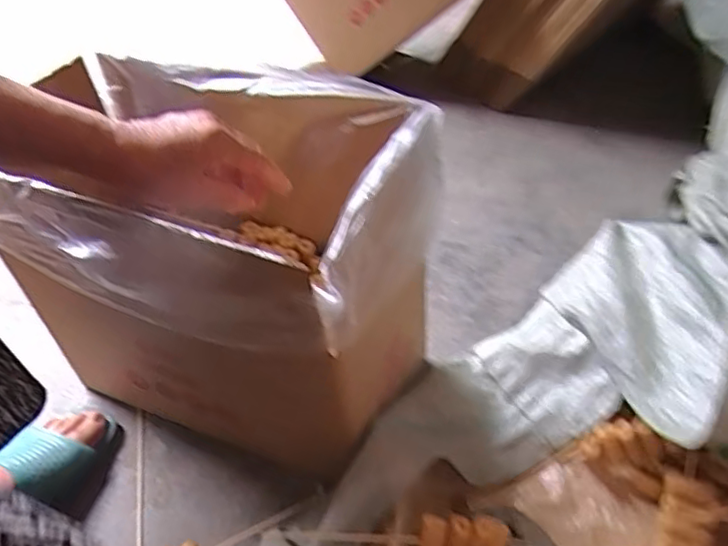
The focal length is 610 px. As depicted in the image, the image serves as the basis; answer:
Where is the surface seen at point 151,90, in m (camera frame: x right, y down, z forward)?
(-0.210, -0.180, 0.600)

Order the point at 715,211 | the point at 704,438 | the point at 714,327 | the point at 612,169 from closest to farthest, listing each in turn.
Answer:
1. the point at 704,438
2. the point at 714,327
3. the point at 715,211
4. the point at 612,169

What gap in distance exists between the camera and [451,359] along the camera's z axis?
2.345ft

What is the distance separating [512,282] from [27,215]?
0.578 meters

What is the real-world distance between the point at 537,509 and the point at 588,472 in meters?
0.068

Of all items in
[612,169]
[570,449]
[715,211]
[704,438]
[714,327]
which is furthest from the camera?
[612,169]

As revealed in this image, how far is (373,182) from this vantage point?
0.421m

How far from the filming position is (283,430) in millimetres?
580

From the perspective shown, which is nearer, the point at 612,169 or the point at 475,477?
the point at 475,477

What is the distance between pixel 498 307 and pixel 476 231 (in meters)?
0.161

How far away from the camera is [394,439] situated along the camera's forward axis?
21.43 inches

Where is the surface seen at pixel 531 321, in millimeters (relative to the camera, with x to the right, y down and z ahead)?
(194, 56, 706)

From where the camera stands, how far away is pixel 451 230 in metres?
0.913

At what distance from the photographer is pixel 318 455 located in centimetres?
59.5

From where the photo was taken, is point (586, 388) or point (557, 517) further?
point (586, 388)

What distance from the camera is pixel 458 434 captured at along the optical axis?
61.8cm

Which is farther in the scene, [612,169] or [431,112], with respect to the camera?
[612,169]

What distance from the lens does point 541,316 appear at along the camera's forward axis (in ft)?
2.276

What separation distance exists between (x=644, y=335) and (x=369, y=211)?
27.8 cm

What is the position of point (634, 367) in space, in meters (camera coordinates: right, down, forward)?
(0.218, 0.076, 0.492)

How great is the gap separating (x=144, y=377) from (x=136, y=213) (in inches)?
10.51

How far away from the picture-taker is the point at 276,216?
51.7cm

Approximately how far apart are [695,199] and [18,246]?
2.002ft
